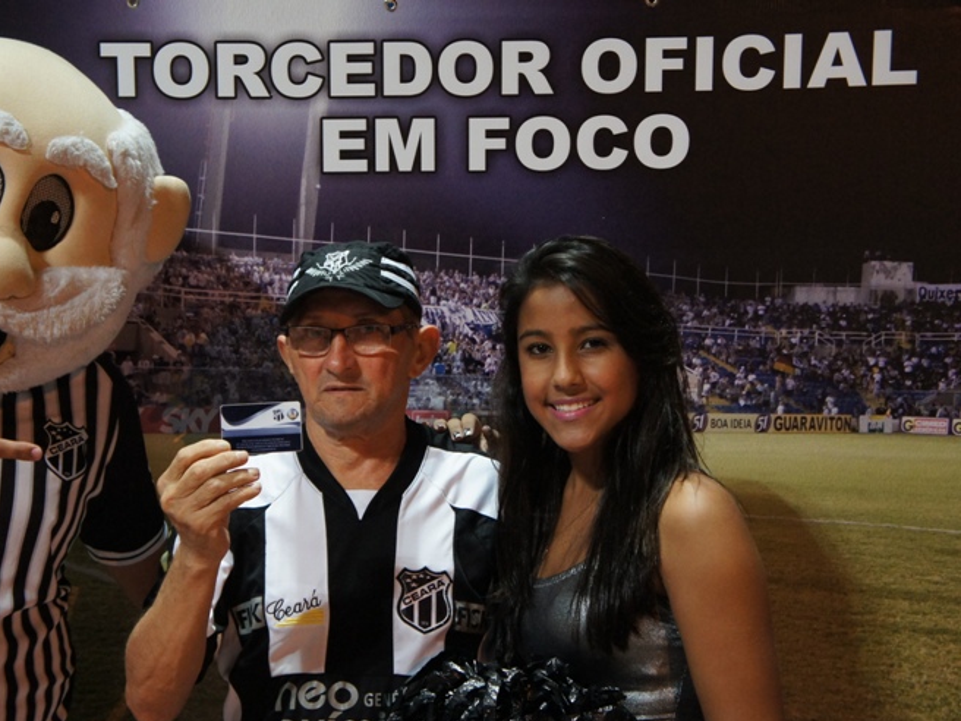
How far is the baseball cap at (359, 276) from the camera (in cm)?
221.0
